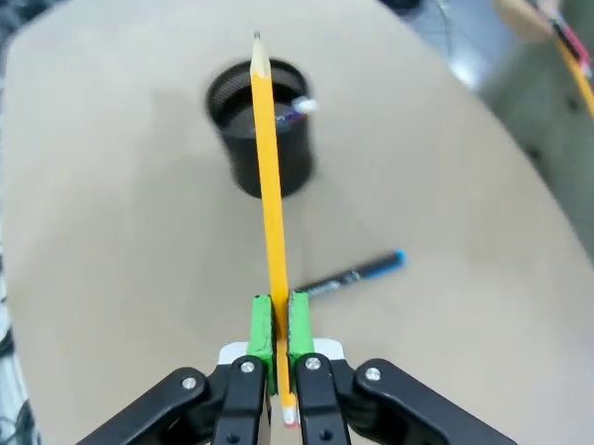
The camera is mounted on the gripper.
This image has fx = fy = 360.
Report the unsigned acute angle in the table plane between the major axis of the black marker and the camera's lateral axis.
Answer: 19 deg
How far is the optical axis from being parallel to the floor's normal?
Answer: 22 deg
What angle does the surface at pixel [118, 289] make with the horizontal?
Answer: 0 deg
